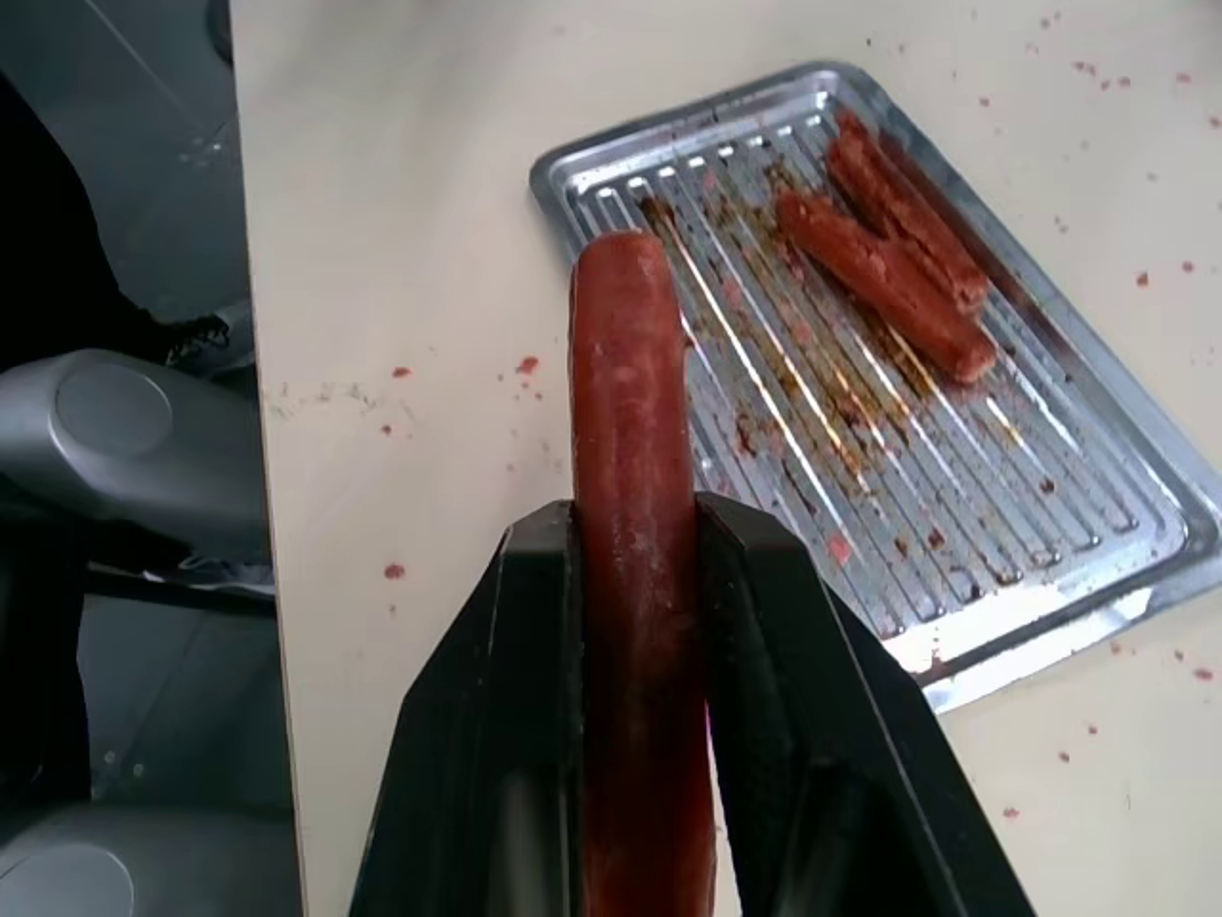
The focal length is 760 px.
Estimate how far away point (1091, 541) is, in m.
0.214
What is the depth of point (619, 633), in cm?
8.4
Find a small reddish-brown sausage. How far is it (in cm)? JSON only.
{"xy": [881, 191], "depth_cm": 25.5}
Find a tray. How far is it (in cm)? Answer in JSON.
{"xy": [1003, 520], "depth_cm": 22.0}
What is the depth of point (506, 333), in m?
0.263
